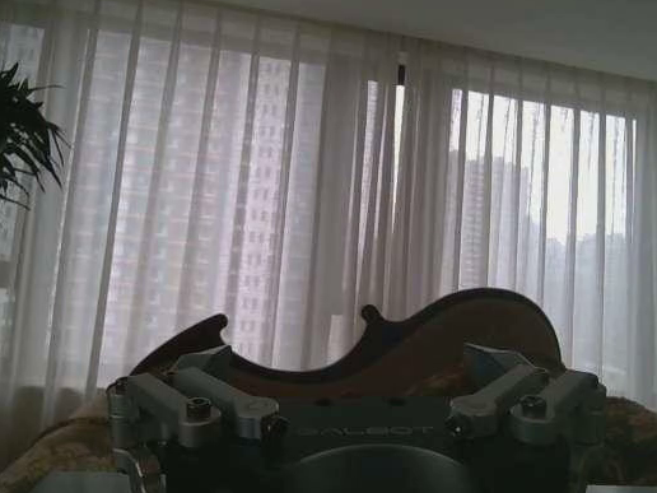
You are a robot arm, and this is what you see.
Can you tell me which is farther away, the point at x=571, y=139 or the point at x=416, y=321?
The point at x=571, y=139
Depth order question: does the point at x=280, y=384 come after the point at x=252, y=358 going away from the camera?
No
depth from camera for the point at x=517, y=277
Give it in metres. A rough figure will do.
2.7m
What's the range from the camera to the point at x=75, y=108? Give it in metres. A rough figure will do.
2.3m
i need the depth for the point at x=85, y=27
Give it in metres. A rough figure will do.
2.3m
